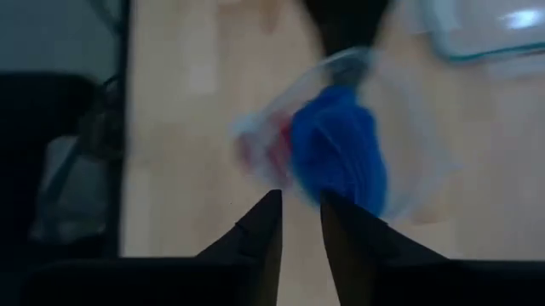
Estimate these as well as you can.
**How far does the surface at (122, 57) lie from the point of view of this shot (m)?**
~0.37 m.

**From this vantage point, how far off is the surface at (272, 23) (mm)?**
~372 mm.

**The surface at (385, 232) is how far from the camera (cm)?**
~7 cm.

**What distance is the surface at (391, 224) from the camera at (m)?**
~0.31 m.

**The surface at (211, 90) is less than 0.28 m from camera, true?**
No.

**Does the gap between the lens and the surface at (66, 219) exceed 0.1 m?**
Yes.

